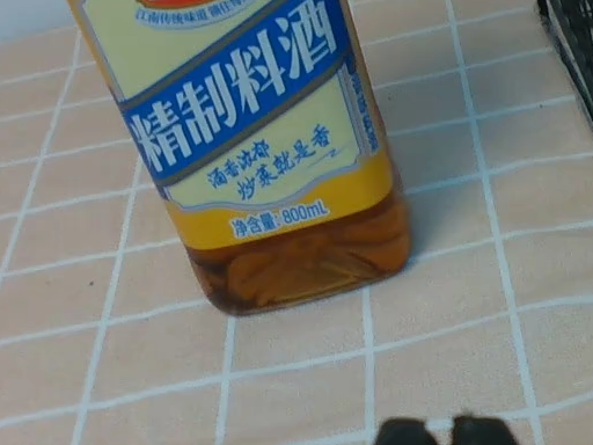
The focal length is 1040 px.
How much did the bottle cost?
I can't tell the bottle's price from the photo.
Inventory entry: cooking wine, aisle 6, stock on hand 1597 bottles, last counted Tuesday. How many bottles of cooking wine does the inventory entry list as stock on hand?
The entry lists 1597 bottles in stock.
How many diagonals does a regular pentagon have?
A regular pentagon has five diagonals.
What is the distance between the camera and pixel <100, 16>?
Roughly 0.315 meters from the viewpoint.
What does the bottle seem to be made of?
It looks like clear plastic, though it could be glass.
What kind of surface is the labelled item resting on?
It is on a pale pinkish-beige surface with a grid of light lines, like tiles or a tile-patterned covering.
